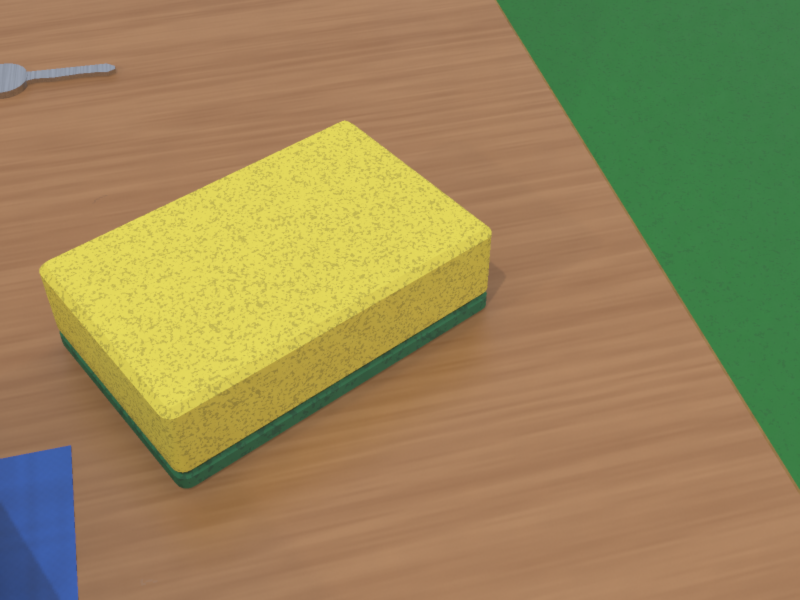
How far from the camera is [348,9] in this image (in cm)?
44.1

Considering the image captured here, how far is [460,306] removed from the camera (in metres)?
0.311

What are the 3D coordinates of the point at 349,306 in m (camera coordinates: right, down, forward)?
(-0.013, 0.002, 0.279)

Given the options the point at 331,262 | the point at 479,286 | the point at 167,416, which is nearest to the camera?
the point at 167,416

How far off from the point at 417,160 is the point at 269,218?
0.084m

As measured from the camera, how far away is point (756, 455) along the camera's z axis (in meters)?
0.285

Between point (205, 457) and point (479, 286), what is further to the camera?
point (479, 286)

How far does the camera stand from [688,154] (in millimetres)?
1517

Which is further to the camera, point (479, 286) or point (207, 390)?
point (479, 286)

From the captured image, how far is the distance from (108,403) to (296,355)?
0.198 ft

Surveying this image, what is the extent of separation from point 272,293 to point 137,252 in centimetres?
4.1

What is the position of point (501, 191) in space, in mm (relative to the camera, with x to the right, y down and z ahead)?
(34, -36, 360)

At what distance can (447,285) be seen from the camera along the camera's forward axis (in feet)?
0.986

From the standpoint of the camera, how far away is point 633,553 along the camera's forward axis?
264mm

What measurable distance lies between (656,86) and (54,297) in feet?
4.791

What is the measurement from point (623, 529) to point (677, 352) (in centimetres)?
6.3

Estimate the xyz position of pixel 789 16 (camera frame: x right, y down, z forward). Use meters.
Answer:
(0.634, -0.461, 1.771)

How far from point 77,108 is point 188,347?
161 mm

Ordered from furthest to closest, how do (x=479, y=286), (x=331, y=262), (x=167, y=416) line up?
(x=479, y=286), (x=331, y=262), (x=167, y=416)

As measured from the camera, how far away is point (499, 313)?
1.052 feet

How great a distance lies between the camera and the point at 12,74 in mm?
403

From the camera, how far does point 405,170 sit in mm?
318
